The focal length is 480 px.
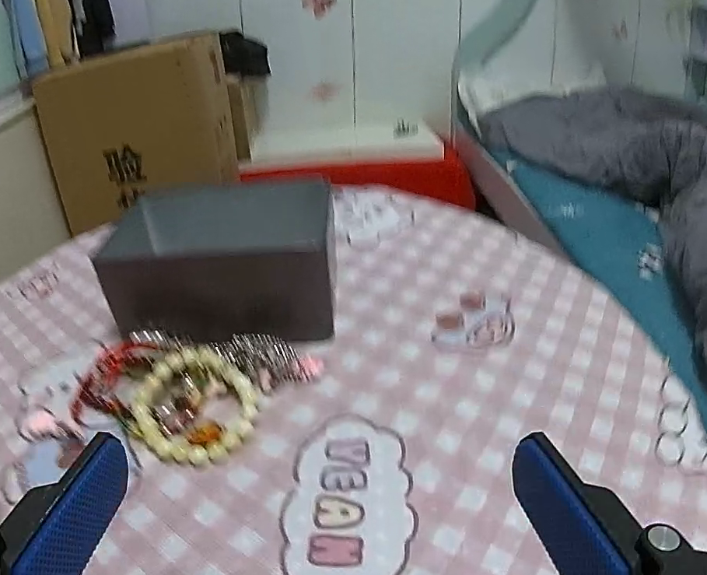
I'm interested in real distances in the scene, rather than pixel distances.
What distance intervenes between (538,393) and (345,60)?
1619 mm

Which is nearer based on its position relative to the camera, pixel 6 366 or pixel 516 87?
pixel 6 366

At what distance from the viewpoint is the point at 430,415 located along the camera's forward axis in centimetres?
23.8

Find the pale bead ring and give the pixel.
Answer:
(196, 411)

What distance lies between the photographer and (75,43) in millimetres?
1120

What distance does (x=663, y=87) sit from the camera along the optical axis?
1.651 m

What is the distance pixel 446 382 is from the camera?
0.258 metres

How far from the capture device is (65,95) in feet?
3.021

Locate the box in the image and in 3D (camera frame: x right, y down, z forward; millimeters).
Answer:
[227, 271], at (-69, -9, 257)

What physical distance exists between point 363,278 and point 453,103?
5.135 ft

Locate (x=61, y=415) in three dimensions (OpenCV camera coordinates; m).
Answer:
(-0.170, 0.075, 0.237)

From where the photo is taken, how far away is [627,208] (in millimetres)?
1055

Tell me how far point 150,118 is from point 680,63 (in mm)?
2087

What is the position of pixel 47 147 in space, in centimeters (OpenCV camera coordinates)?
(-75.8, -36.0, 98.9)

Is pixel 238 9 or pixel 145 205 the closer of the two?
pixel 145 205

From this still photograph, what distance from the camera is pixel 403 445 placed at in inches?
8.80

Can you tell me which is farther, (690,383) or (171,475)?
(690,383)

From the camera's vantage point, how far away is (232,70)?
134.2 centimetres

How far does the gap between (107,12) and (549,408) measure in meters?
1.671
